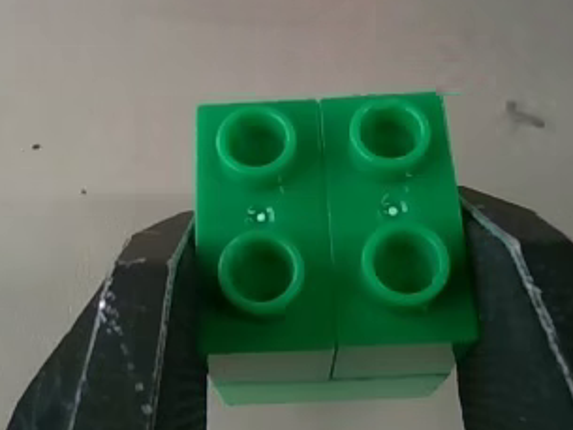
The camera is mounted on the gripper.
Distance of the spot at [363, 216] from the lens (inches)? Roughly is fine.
Depth: 4 in.
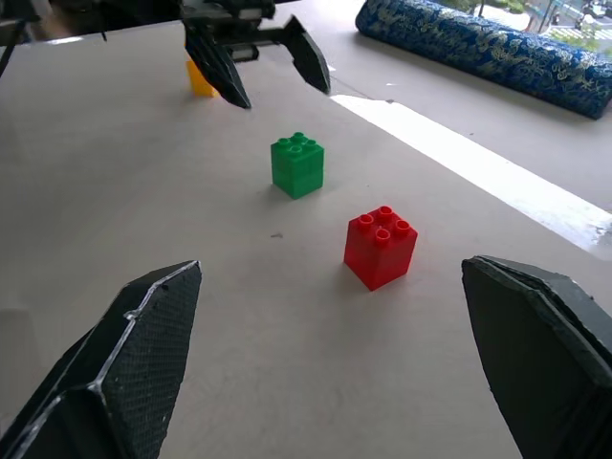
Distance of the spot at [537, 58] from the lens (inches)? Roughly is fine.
Depth: 16 in.
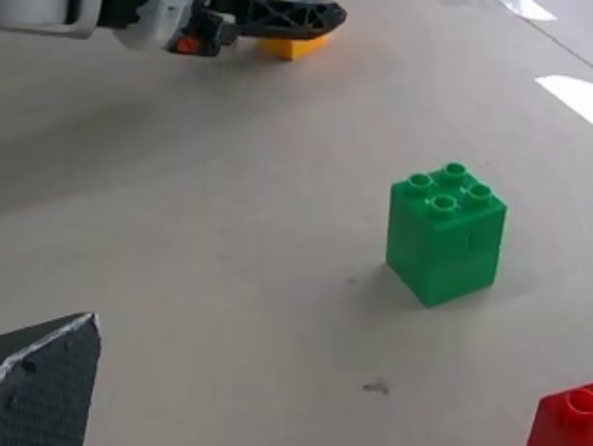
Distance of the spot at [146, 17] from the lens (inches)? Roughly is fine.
Depth: 14 in.
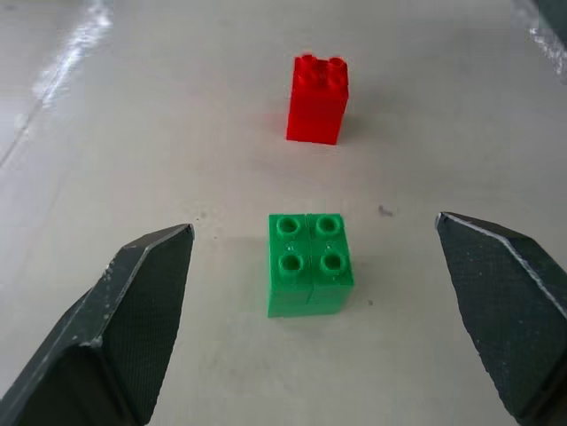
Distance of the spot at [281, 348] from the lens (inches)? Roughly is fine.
Depth: 5 in.
